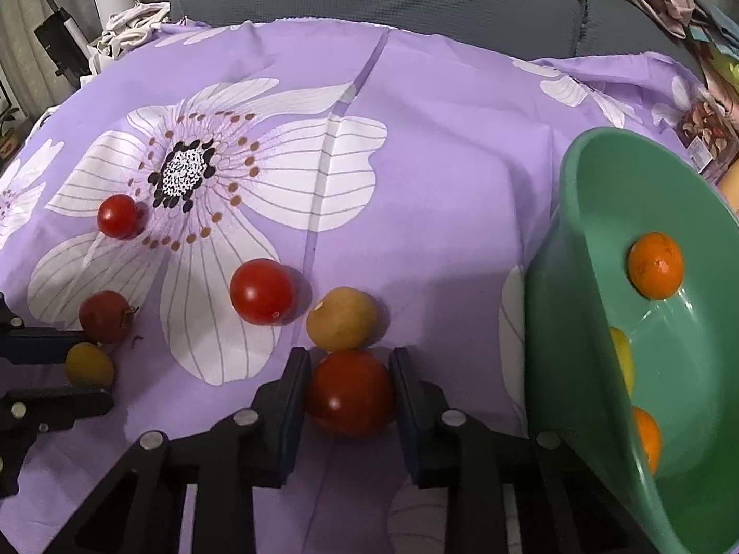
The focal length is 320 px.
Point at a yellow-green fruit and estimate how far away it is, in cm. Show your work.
Location: (344, 321)
Opposite edges: (317, 347), (368, 295)
Size in pixels = sqrt((368 - 317)**2 + (347 - 295)**2) = 73 px
Actual size ~ 2.8 cm
Depth = focal length * actual size / size in pixels = 320 * 2.8 / 73 = 12.3 cm
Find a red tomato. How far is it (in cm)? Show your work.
Location: (262, 292)
Opposite edges: (262, 259), (262, 325)
Size in pixels = 325 - 259 = 66 px
Actual size ~ 2.7 cm
Depth = focal length * actual size / size in pixels = 320 * 2.7 / 66 = 13.1 cm
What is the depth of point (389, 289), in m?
0.130
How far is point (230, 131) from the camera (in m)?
0.168
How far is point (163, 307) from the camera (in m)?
0.138
